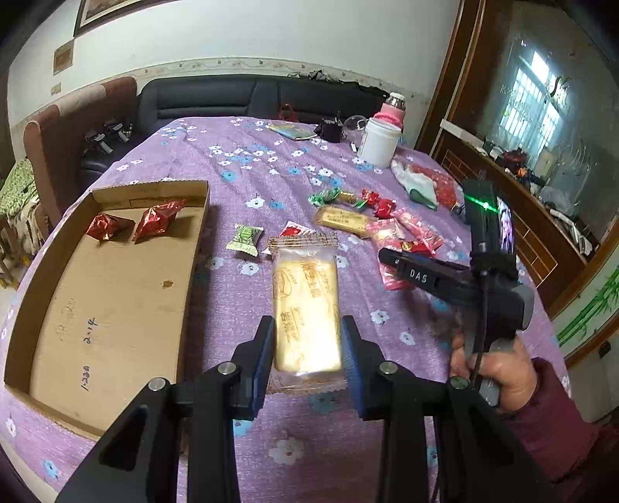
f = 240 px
| straight-line distance the cardboard box at (116, 294) to the table at (240, 170) | 0.29 m. |
| the green candy at (245, 239) ↔ the surface at (312, 107) distance | 1.42 m. |
| distance from camera to the table at (240, 170) | 0.39 m. |
